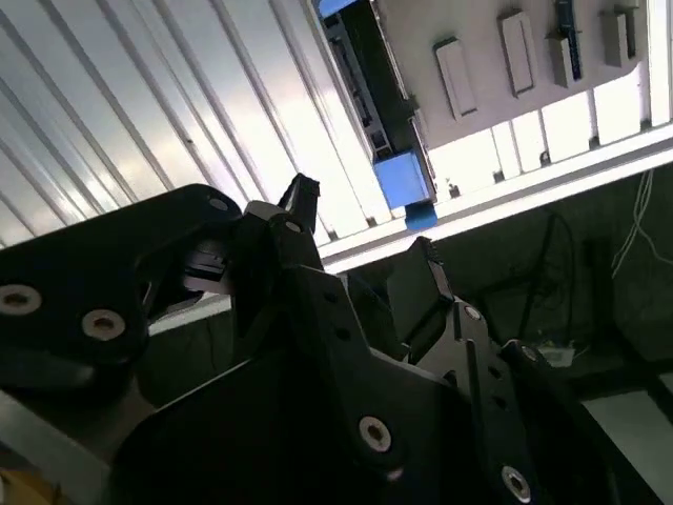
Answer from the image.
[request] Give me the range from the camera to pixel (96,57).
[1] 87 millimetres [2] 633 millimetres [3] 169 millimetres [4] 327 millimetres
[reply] [4] 327 millimetres
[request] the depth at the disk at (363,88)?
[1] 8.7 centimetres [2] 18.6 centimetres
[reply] [2] 18.6 centimetres
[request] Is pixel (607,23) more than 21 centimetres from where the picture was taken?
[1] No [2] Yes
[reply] [2] Yes
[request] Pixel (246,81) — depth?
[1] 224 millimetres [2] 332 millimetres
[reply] [2] 332 millimetres
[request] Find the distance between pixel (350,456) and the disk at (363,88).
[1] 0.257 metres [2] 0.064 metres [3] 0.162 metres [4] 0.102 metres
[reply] [3] 0.162 metres
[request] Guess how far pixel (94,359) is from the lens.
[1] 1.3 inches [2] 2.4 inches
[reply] [2] 2.4 inches
